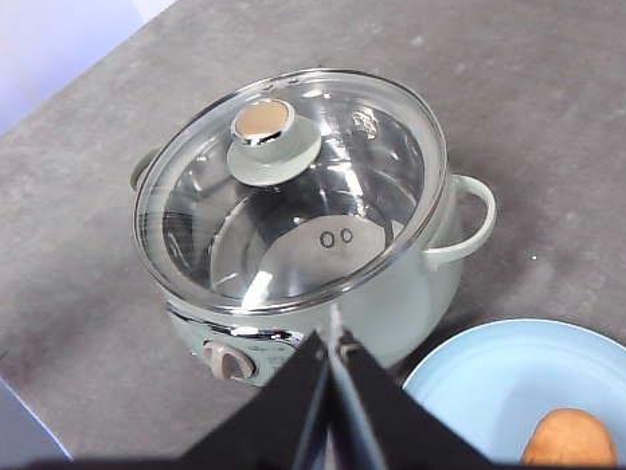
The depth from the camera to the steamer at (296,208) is 55.6 cm.
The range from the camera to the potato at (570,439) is 36.0 cm.
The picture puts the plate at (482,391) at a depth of 44.4 cm.
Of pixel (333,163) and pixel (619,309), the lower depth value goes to pixel (619,309).
